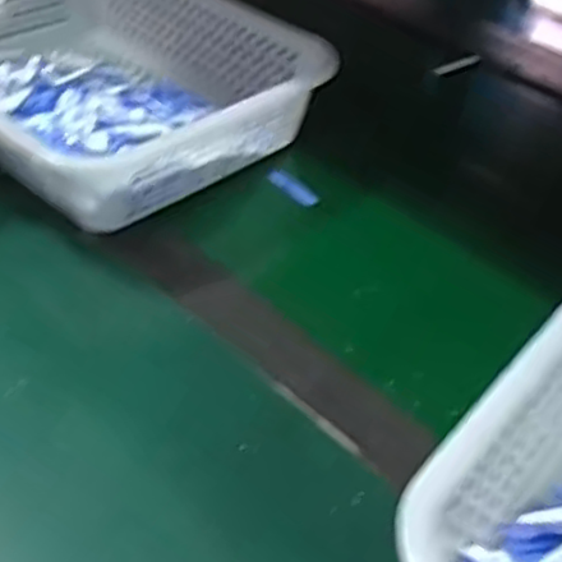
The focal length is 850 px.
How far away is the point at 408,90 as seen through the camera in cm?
138.7

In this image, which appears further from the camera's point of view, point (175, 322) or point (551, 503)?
point (175, 322)

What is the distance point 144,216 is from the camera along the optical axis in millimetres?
622

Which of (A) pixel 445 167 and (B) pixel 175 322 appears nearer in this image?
(B) pixel 175 322

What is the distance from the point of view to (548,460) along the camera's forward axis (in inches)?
17.99

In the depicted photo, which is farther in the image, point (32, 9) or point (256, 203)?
point (32, 9)

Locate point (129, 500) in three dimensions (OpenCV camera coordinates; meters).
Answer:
(-0.079, 0.113, 0.460)

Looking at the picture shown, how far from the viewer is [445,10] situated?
134.8cm

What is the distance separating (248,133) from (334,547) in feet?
1.039

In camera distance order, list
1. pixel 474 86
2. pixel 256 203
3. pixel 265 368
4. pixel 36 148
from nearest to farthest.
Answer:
pixel 265 368 < pixel 36 148 < pixel 256 203 < pixel 474 86

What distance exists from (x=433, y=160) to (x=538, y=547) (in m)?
1.060

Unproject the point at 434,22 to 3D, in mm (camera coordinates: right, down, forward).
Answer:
(252, -423, 1355)

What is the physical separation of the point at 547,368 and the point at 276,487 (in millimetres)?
154

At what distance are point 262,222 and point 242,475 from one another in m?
0.228

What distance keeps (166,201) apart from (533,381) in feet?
1.003

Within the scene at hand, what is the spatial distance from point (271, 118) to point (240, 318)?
0.553 ft

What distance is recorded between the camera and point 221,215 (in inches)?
25.79

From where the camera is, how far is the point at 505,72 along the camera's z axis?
137.8 centimetres

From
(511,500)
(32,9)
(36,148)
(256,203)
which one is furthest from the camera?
(32,9)

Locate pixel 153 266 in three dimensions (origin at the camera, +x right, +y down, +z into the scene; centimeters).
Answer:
(-9.0, -1.1, 60.8)

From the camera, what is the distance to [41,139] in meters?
0.598

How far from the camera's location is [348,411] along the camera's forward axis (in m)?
0.504

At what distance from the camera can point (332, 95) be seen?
1.400m
